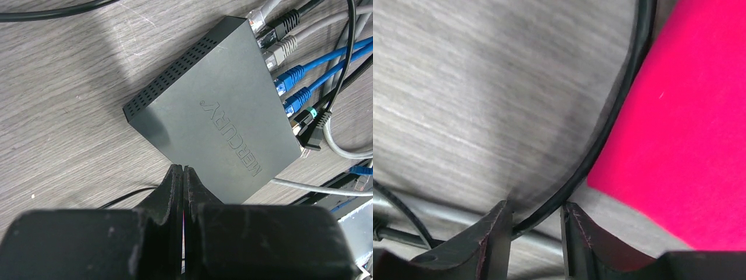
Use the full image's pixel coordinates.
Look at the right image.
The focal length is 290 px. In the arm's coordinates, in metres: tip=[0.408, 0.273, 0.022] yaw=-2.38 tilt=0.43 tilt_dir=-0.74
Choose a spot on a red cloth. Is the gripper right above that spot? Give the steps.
Red cloth: at (701, 123)
Where the gripper would land: (537, 208)
Offset right in the picture ~ 0.067 m
Offset up in the picture ~ 0.050 m
Picture right, in the arm's axes = (cos(yaw), sin(yaw)) = (cos(-2.38), sin(-2.38)) = (-0.724, -0.690)
Picture up, in the arm's axes = (-sin(yaw), cos(yaw)) = (0.690, -0.724)
Move = offset right * picture right + offset up * picture up = 0.067 * (-0.724, -0.690) + 0.050 * (0.690, -0.724) = (-0.014, -0.082) m
Goal = tip + move = (0.408, 0.273) + (-0.014, -0.082) = (0.394, 0.191) m
Length of the move = sqrt((-0.014)**2 + (-0.082)**2) = 0.083 m
Lined up (within 0.02 m)? 0.083 >= 0.02, so no
